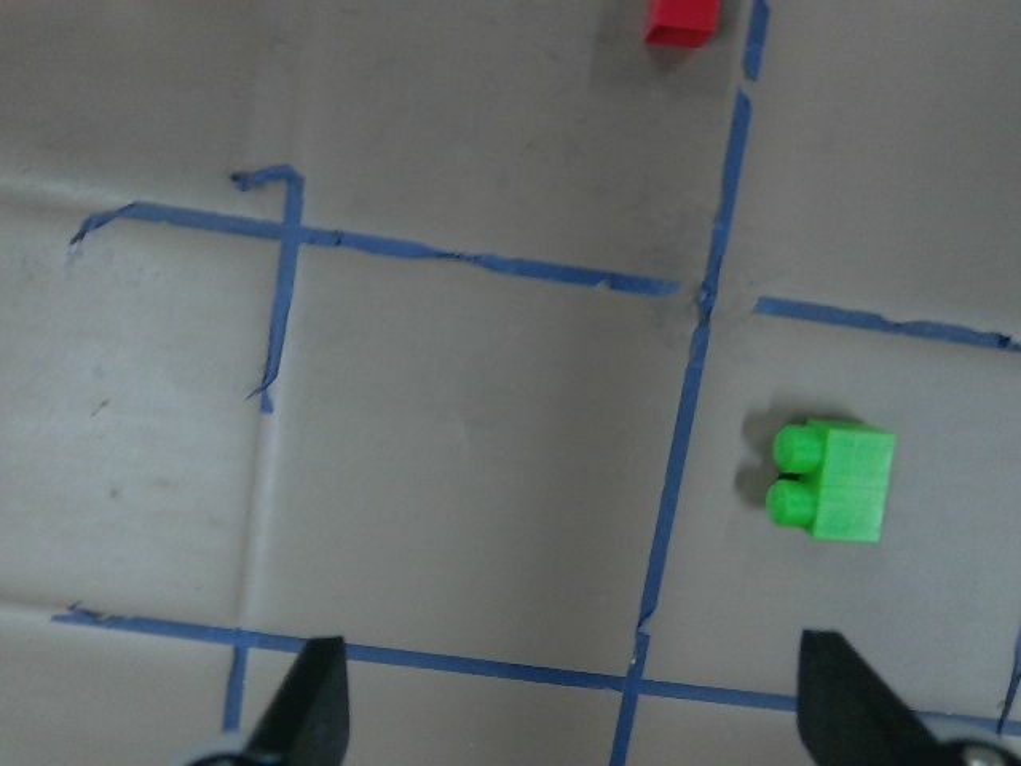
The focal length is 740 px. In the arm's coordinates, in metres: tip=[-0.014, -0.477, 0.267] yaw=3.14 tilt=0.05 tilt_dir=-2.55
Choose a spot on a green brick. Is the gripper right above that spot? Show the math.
Green brick: pixel (838, 481)
Going straight down, the gripper lands at: (518, 450)
Error right in the image ~ 0.173 m
Error up in the image ~ -0.016 m
Image right, in the arm's axes = (cos(yaw), sin(yaw)) = (cos(3.14), sin(3.14)) = (-1.000, 0.002)
Image up, in the arm's axes = (-sin(yaw), cos(yaw)) = (-0.002, -1.000)
Move = error right * image right + error up * image up = 0.173 * (-1.000, 0.002) + (-0.016) * (-0.002, -1.000) = (-0.173, 0.016) m
Goal = tip + move = (-0.014, -0.477) + (-0.173, 0.016) = (-0.187, -0.461) m
Length of the move = sqrt((-0.173)**2 + 0.016**2) = 0.174 m
Lined up (within 0.02 m)? 0.174 >= 0.02, so no
